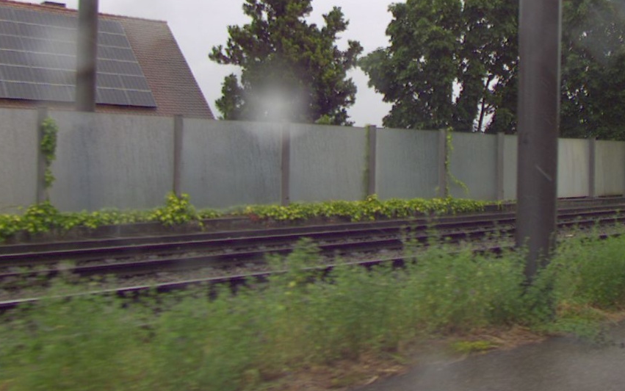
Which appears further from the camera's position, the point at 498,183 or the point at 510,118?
the point at 510,118

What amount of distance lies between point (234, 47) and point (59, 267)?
19.7m

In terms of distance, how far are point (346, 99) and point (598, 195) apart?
29.6 ft

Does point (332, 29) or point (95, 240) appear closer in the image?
point (95, 240)

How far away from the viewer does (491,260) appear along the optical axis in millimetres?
5680

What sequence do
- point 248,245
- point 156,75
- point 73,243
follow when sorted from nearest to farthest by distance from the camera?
point 73,243
point 248,245
point 156,75

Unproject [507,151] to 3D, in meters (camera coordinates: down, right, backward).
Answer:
(-1.17, 5.30, -19.80)

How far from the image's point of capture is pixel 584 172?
22.7 metres

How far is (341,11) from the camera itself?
26.6m

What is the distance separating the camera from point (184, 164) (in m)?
13.3

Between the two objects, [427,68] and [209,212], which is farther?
[427,68]

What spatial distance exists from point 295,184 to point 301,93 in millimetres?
12184

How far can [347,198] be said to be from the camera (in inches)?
631

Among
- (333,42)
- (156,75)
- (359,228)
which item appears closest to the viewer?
(359,228)

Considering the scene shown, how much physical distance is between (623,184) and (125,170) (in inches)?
706

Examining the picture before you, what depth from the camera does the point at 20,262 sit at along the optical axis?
9.44 m

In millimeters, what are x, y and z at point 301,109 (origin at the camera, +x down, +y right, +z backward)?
(-2999, -392, -26368)

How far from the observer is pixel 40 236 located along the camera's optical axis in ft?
37.2

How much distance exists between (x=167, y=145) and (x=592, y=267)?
27.1ft

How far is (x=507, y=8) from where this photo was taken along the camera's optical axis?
21462 mm

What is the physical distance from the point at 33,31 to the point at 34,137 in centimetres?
1870

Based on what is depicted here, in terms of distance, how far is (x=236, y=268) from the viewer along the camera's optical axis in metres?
9.28

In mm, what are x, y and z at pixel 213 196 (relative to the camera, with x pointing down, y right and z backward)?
(16, -1876, -13810)
